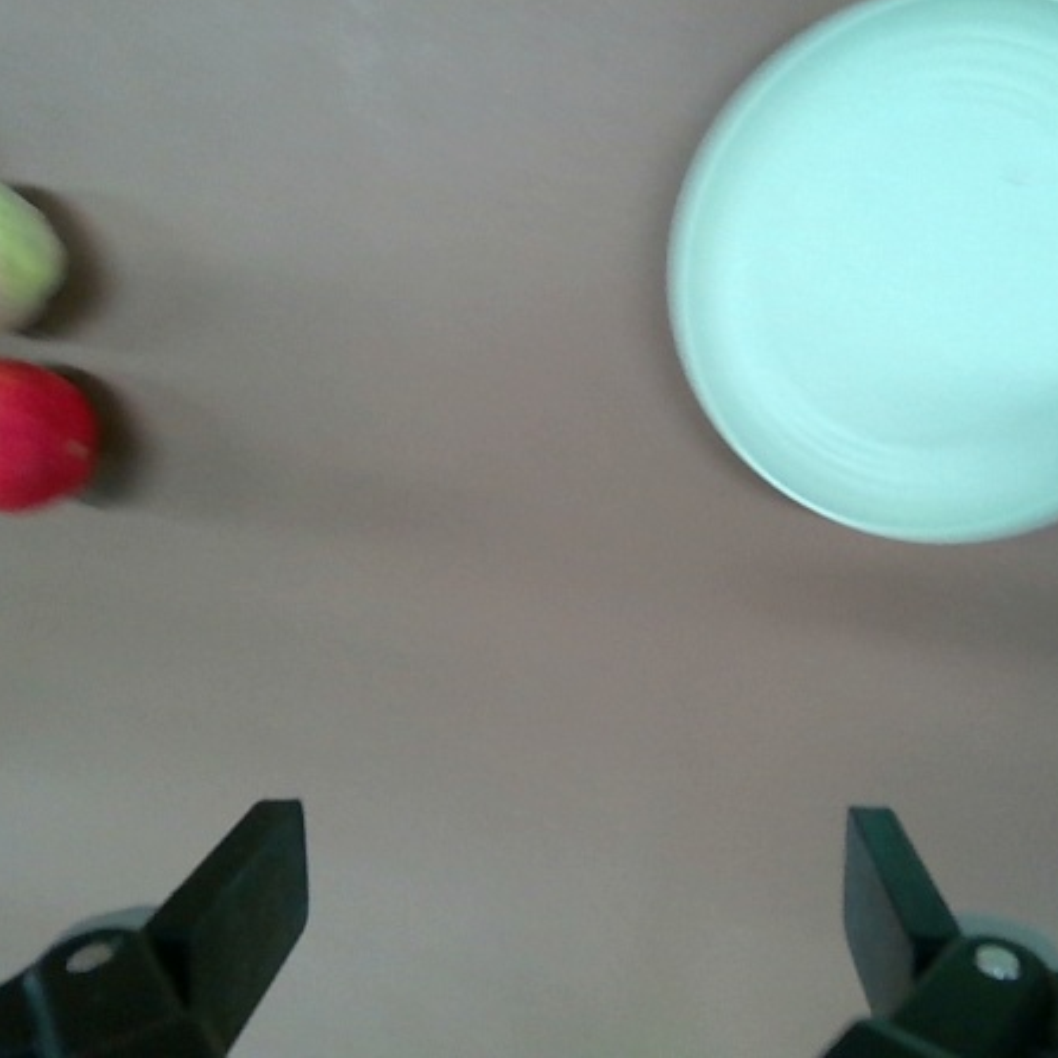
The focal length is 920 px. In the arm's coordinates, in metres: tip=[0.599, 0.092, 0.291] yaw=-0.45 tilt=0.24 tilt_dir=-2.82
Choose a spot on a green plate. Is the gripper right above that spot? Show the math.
Green plate: pixel (961, 259)
Going straight down, the gripper lands at: (720, 448)
Gap right in the image ≈ 0.104 m
Gap up in the image ≈ 0.089 m
Image right, in the arm's axes = (cos(yaw), sin(yaw)) = (cos(-0.45), sin(-0.45)) = (0.900, -0.435)
Image up, in the arm's axes = (-sin(yaw), cos(yaw)) = (0.435, 0.900)
Move = gap right · image right + gap up · image up = 0.104 · (0.900, -0.435) + 0.089 · (0.435, 0.900) = (0.132, 0.035) m
Goal = tip + move = (0.599, 0.092) + (0.132, 0.035) = (0.731, 0.127) m
Distance to move = √(0.132² + 0.035²) = 0.137 m
Lined up (within 0.02 m)? 0.137 ≥ 0.02, so no
